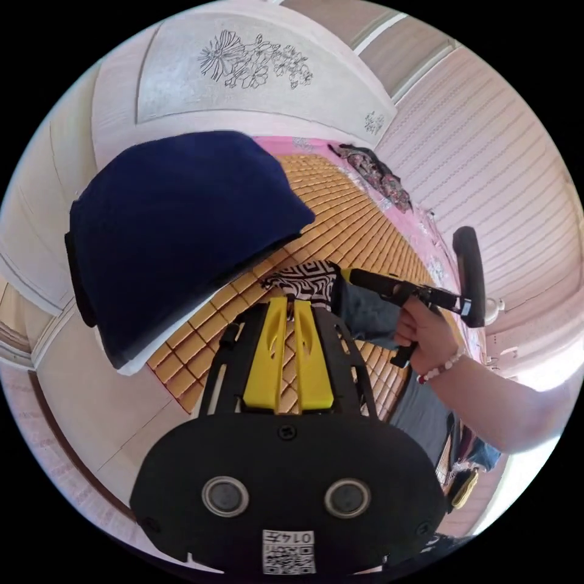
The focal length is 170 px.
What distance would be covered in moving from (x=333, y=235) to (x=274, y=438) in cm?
39.8

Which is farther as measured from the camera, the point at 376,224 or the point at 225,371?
the point at 376,224

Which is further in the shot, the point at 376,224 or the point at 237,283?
the point at 376,224

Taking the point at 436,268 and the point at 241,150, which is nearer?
the point at 241,150

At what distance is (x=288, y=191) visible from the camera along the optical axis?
0.622ft

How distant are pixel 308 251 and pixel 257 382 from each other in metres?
0.290

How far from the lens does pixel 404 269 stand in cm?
49.3

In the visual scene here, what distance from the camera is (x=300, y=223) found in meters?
0.191

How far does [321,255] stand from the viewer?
1.106 feet

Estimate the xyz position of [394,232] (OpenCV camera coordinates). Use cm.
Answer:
(39.1, -25.3, 58.0)

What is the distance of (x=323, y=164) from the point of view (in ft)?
1.762

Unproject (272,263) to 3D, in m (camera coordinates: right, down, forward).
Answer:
(-0.037, -0.054, 0.279)

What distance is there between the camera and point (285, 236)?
0.181 meters

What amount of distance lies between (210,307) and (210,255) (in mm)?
96

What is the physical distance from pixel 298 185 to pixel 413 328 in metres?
0.424

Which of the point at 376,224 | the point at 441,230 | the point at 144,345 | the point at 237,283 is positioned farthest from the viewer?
the point at 441,230

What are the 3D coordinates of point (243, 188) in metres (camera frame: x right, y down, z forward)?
(-0.055, -0.115, 0.157)

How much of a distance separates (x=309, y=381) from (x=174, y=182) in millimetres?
201

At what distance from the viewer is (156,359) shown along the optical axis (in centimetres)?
16.2

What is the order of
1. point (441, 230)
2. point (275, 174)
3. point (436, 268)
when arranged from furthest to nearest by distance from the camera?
point (441, 230) > point (436, 268) > point (275, 174)

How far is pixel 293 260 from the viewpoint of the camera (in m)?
0.300

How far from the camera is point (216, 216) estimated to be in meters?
0.140

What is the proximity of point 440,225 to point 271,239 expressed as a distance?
6.026 feet
